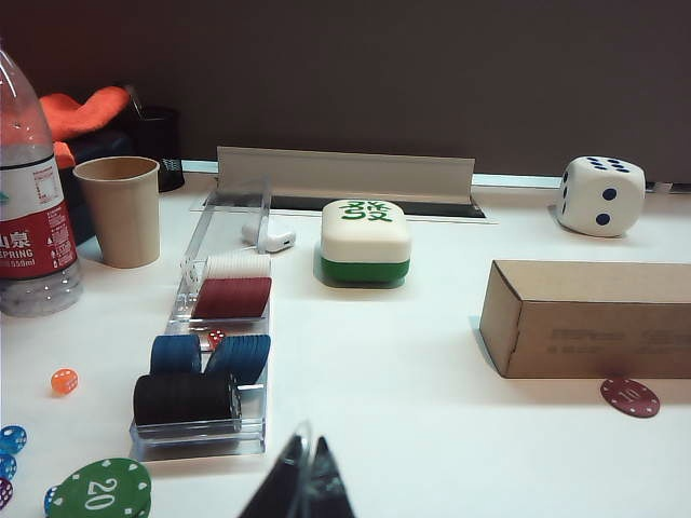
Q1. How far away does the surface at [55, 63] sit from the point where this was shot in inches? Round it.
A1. Around 26 in.

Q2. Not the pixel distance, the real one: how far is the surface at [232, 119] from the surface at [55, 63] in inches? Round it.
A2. Somewhere around 10 in.

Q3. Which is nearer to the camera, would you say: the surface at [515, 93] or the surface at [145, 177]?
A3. The nearer one is the surface at [145, 177].

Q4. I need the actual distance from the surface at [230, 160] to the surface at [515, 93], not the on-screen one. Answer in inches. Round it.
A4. About 16 in.

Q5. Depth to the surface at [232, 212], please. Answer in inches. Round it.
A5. It's about 24 in away.

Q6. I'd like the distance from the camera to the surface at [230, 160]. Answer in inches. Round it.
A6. Approximately 28 in.

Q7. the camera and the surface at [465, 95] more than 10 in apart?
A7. yes

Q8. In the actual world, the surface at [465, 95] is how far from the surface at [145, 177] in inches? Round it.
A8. That's roughly 18 in.

